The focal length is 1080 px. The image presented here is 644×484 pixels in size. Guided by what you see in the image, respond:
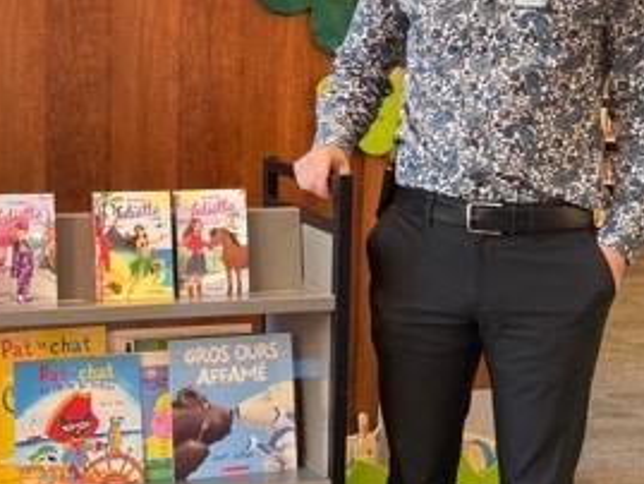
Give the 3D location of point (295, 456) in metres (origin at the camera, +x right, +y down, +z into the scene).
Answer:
(-0.06, 0.43, 2.18)

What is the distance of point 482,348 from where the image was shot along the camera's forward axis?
7.16ft

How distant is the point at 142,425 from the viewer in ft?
6.75

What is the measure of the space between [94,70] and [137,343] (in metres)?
1.04

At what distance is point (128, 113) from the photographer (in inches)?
115

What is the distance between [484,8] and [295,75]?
3.78 ft

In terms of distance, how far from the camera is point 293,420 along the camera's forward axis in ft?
7.14

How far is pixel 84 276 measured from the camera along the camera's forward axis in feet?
6.64

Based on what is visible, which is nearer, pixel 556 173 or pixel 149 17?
pixel 556 173

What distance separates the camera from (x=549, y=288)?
2048 millimetres

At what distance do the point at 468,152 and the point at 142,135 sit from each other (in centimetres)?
121

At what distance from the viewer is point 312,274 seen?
2188mm

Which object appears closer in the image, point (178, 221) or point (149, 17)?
point (178, 221)

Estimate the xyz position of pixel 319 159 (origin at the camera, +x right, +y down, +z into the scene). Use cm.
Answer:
(-1, -16, 205)

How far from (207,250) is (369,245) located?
1.16 ft

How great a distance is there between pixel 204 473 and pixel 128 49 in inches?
51.2

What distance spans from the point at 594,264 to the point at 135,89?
141 centimetres

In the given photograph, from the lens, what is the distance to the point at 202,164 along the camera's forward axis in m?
3.03

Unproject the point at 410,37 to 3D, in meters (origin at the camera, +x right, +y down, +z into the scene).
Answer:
(0.17, -0.40, 2.13)

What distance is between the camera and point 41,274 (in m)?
1.93

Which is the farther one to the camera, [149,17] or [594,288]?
[149,17]
